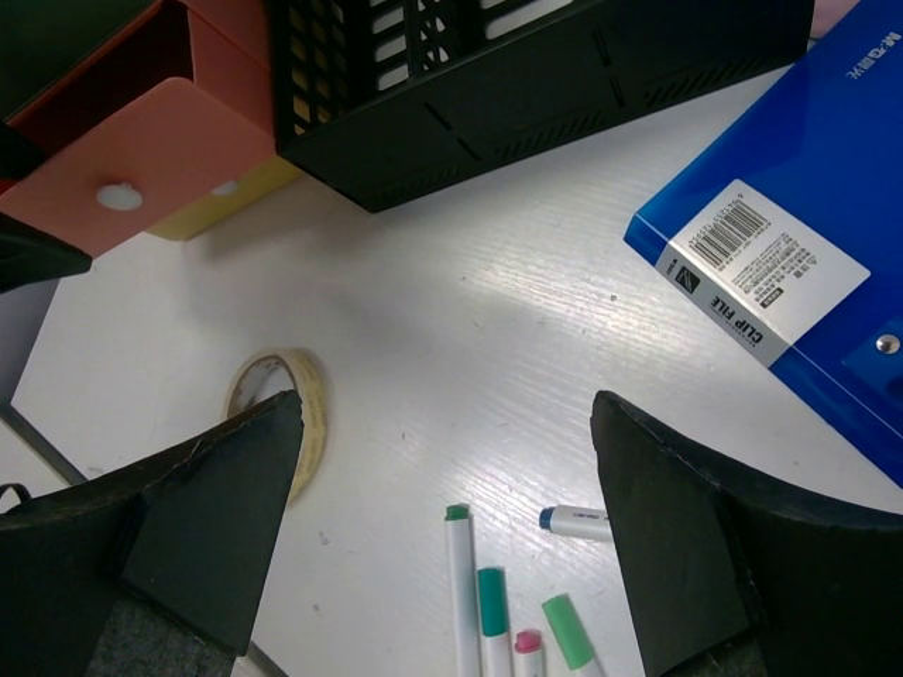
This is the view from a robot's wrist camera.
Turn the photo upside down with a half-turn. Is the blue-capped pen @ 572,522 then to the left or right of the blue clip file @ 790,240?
Right.
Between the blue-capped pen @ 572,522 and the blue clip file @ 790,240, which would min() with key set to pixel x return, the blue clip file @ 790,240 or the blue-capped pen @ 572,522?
The blue-capped pen.
